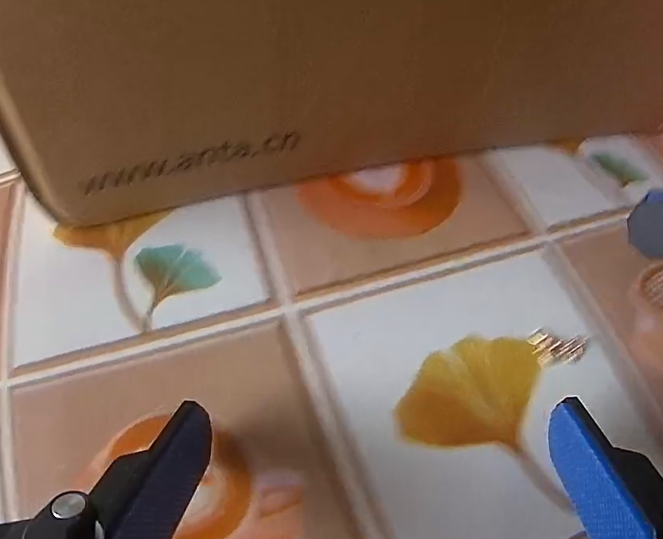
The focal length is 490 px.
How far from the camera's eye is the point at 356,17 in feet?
0.422

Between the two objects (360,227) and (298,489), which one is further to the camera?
(360,227)

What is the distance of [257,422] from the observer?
0.128 meters

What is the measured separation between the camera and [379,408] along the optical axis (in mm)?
132

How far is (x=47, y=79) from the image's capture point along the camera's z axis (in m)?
0.114

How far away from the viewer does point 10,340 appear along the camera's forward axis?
0.139m

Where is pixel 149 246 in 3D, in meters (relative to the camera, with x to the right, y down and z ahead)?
(-0.064, -0.008, 0.163)

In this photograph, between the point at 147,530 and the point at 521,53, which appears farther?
the point at 521,53

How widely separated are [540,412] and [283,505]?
0.078 m

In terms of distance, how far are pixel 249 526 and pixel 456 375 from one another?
73 millimetres

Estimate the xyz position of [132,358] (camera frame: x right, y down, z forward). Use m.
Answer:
(-0.061, 0.026, 0.138)

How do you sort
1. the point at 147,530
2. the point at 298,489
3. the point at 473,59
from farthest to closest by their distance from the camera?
the point at 473,59, the point at 298,489, the point at 147,530

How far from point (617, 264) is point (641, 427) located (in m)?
0.066

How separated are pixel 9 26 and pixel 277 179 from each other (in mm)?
108

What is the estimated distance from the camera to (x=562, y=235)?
0.171m

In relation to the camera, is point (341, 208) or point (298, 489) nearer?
point (298, 489)

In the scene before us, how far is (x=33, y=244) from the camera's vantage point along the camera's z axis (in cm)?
16.2

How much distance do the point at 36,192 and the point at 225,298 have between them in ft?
0.255

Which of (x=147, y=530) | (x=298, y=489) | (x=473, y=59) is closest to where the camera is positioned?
(x=147, y=530)

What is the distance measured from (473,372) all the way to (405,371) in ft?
0.068

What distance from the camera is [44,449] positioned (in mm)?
119

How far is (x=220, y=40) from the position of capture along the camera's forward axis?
12.4 centimetres

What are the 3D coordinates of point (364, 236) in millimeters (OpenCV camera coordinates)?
(11, -11, 168)
